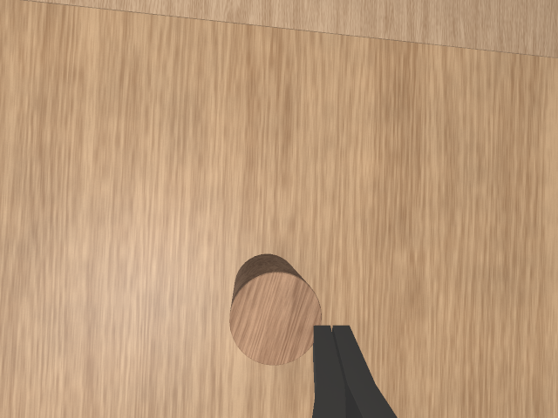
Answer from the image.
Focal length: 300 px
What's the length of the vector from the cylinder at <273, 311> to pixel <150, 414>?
Straight-line distance, the cylinder at <273, 311> to pixel <150, 414>: 0.151 m.

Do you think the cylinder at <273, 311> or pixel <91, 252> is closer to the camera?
In the depth comparison of the cylinder at <273, 311> and pixel <91, 252>, the closer one is the cylinder at <273, 311>.

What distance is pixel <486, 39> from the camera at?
In this image, the depth of pixel <486, 39> is roughly 0.976 m.

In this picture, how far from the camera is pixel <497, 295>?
The camera's distance to pixel <497, 295> comes out to 0.256 m.

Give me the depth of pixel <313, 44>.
The picture puts pixel <313, 44> at a depth of 0.242 m.

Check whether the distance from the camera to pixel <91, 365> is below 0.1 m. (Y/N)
N.

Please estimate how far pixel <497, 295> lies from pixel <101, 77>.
The direct distance between pixel <497, 295> and pixel <101, 77> works out to 0.368 m.

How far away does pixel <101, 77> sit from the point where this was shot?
The camera is separated from pixel <101, 77> by 0.222 m.

